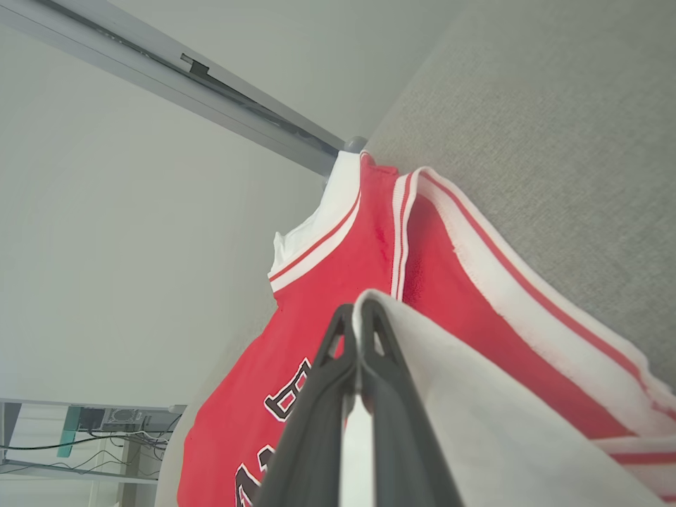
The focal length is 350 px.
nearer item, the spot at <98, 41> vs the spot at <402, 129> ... spot at <402, 129>
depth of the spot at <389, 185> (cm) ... 21
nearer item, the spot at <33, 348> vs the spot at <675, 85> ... spot at <675, 85>
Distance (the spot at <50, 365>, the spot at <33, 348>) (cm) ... 8
